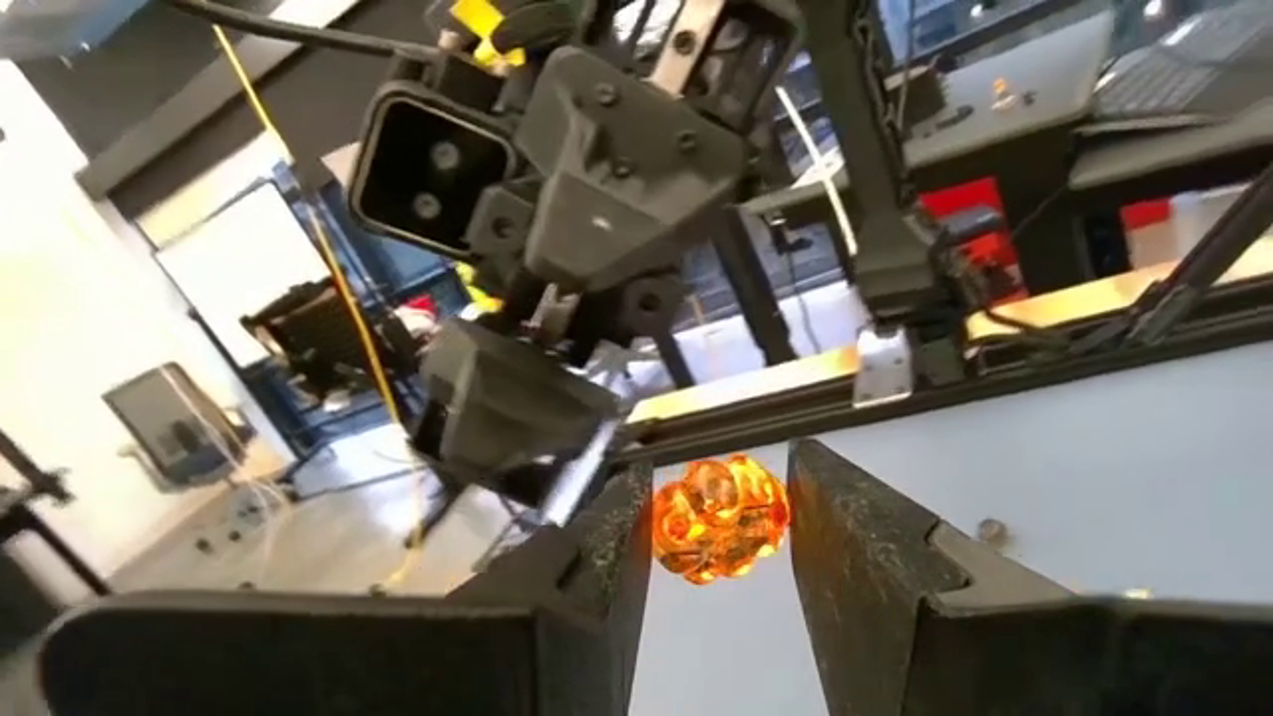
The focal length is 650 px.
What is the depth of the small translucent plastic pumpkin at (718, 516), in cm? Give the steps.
Physical span ~ 2.0 cm
Opposite edges: (707, 459), (730, 576)
Span in pixels = sqrt((730 - 707)**2 + (576 - 459)**2) = 119 px
Depth = focal length * physical span / span in pixels = 650 * 2.0 / 119 = 10.9 cm
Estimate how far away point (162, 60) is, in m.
3.247
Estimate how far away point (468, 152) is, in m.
0.208
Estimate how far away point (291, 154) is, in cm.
311.3
